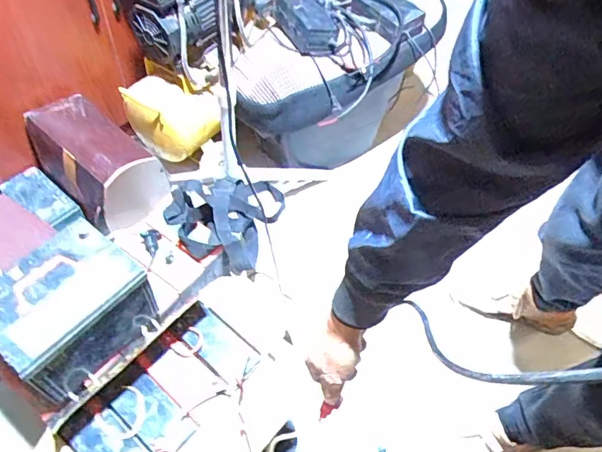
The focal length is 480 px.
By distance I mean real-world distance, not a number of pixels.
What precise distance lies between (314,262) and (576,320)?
0.670 meters

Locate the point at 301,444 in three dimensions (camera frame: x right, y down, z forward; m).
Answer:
(0.001, 0.417, 0.919)

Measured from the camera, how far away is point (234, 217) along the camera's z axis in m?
1.065

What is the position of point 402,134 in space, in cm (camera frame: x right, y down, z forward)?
(32.6, -29.3, 154.4)

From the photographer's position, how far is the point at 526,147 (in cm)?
30.0

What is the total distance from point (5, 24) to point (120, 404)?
2.470 feet

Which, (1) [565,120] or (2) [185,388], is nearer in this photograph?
(1) [565,120]

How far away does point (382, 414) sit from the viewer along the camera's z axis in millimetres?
958

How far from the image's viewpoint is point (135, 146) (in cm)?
104.8

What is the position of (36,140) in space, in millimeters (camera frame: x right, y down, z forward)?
(-585, -190, 1065)

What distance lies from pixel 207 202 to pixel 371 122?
0.543 metres

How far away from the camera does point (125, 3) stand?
3.342 ft

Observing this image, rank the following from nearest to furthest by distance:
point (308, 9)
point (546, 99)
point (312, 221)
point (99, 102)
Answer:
point (546, 99) → point (308, 9) → point (99, 102) → point (312, 221)

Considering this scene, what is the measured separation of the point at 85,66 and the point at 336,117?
596mm

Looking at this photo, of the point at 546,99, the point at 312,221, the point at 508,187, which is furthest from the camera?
the point at 312,221

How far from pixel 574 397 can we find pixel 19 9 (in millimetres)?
1198

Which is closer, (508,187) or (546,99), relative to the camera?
(546,99)

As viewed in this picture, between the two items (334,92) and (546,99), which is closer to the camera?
(546,99)

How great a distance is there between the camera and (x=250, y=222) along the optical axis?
42.34 inches

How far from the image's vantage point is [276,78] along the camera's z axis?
1.070m

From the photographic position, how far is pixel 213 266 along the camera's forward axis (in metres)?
1.010

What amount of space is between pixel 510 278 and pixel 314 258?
54.2cm

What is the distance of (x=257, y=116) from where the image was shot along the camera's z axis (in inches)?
42.69
